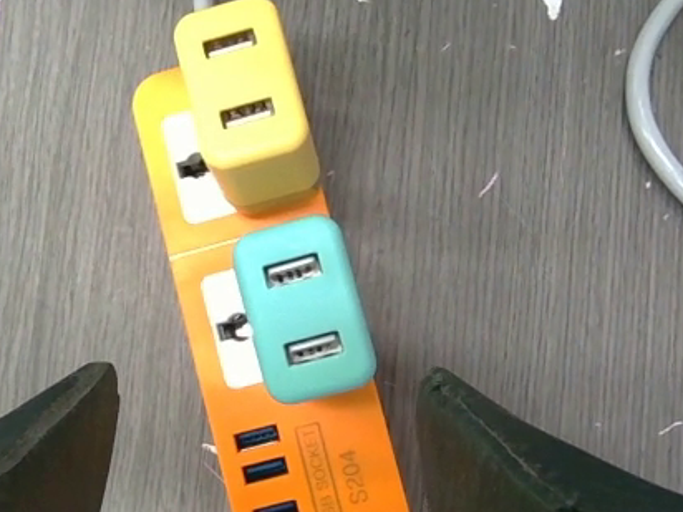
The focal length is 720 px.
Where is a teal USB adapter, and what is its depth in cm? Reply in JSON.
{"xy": [315, 352], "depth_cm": 16.4}
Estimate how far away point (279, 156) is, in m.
0.163
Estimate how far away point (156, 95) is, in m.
0.214
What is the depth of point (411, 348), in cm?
23.2
